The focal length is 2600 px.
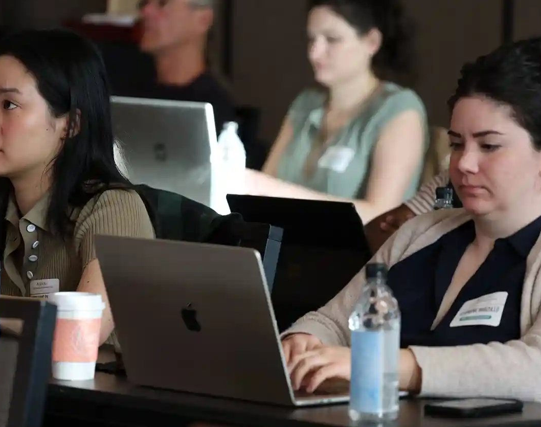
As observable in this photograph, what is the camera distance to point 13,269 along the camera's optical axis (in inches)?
203

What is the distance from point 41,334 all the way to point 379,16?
5891 millimetres

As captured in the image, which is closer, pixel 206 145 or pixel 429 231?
pixel 429 231

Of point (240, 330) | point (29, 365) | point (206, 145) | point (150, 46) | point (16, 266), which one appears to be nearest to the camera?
point (29, 365)

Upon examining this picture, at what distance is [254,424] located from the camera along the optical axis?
134 inches

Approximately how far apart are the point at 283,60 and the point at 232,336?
9.69 meters

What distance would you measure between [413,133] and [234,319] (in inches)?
185

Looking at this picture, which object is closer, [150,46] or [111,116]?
[111,116]

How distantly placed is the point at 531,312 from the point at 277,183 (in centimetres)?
341

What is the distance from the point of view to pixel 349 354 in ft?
12.6

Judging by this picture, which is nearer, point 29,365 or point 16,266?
point 29,365

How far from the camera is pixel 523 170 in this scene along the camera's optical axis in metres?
4.38

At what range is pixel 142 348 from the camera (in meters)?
3.86

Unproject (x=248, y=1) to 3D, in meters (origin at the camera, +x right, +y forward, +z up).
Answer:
(-0.11, 13.36, 1.09)

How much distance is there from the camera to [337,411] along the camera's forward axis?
3.50m

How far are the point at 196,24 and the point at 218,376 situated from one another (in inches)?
288

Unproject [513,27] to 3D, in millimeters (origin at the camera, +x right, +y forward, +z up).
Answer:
(1078, 11550, 827)

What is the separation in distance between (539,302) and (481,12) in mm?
7682

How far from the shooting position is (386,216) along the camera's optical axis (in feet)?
21.4

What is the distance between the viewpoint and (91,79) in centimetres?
519

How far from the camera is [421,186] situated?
713 cm

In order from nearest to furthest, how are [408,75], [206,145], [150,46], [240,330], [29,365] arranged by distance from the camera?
[29,365], [240,330], [206,145], [408,75], [150,46]

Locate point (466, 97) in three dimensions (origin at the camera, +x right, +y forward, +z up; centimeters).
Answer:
(34, 447, 20)
